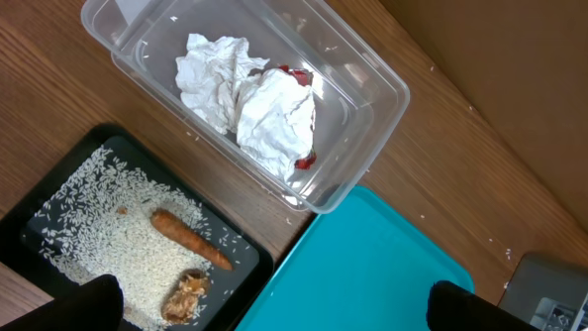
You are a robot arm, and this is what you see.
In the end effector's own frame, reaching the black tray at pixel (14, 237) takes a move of 299 mm to the left, 146 mm down and 225 mm forward.
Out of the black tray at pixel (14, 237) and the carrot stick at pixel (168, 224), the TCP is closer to the carrot stick.
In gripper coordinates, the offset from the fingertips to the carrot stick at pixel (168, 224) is 129 mm to the left, 145 mm down and 250 mm forward.
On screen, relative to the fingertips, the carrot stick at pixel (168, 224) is higher.
